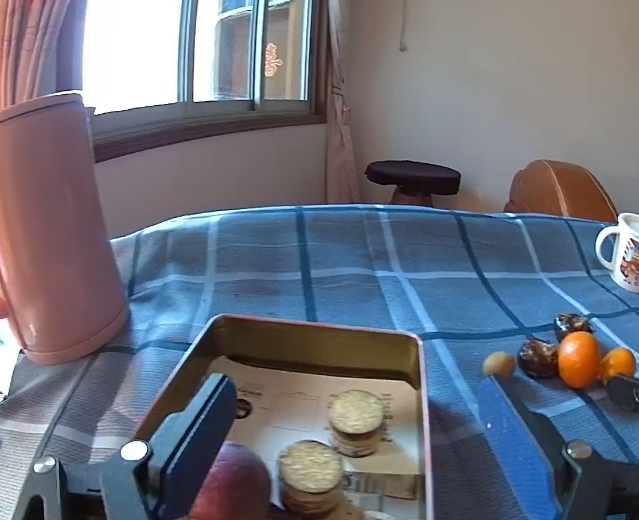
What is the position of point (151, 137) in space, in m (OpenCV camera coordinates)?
(-0.607, -0.441, 1.104)

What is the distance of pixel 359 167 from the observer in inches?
103.93

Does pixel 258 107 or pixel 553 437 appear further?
pixel 258 107

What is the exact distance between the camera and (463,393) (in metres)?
0.227

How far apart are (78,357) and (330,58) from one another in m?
2.373

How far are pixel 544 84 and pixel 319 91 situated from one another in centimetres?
156.6

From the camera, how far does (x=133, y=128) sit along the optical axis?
42.02 inches

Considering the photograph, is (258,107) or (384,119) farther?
(384,119)

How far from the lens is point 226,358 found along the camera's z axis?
26.2 centimetres

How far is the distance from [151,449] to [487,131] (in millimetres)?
2588

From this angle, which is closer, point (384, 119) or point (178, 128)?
point (178, 128)

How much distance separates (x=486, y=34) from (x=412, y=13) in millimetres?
557

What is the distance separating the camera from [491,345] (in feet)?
0.932

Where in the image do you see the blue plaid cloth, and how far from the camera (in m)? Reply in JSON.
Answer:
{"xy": [343, 270], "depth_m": 0.376}

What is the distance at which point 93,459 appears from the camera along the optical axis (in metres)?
0.166

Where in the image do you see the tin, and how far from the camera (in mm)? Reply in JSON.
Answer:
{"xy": [308, 336], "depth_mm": 243}

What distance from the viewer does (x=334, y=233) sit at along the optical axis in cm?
41.4

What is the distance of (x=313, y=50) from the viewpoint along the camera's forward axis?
2.035m

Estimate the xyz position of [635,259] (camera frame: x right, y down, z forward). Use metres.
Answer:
(0.446, -0.010, 0.349)
